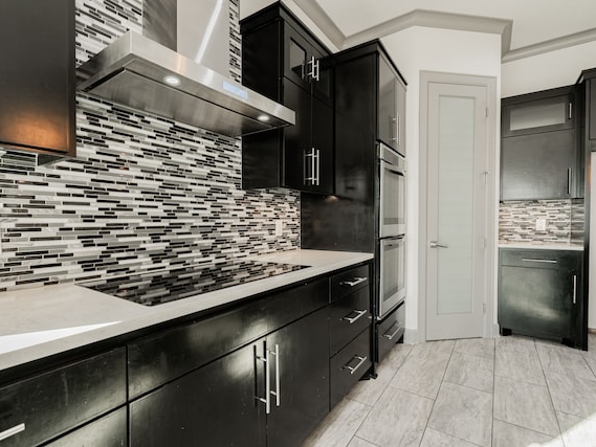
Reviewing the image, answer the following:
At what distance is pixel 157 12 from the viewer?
1.38m

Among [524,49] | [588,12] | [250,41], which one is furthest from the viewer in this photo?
[524,49]

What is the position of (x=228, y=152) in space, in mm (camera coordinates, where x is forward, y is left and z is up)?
(1914, 430, 440)

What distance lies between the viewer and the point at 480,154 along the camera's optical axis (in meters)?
3.07

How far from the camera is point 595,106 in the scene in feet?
9.37

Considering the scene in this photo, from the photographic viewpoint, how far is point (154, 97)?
1.29 meters

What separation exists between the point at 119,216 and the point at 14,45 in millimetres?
698

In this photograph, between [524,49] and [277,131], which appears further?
[524,49]

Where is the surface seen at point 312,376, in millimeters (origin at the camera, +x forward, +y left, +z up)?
(1564, -69, -759)

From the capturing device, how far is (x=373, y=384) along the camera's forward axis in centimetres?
223

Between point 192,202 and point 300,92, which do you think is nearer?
point 192,202

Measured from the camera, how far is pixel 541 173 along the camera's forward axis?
3170 mm

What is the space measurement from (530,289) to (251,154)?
2.92 metres

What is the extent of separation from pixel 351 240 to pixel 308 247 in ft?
1.25

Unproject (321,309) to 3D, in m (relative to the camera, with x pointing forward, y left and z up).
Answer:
(1.64, -0.12, -0.45)

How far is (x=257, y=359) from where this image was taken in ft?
3.95

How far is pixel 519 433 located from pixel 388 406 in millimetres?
670

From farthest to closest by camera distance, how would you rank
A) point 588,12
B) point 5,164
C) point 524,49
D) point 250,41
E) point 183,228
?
point 524,49 > point 588,12 > point 250,41 > point 183,228 > point 5,164

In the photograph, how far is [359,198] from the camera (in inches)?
93.9

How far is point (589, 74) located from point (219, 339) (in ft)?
12.2

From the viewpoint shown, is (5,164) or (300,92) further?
(300,92)

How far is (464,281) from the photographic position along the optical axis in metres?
3.07

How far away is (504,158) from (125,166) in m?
3.49
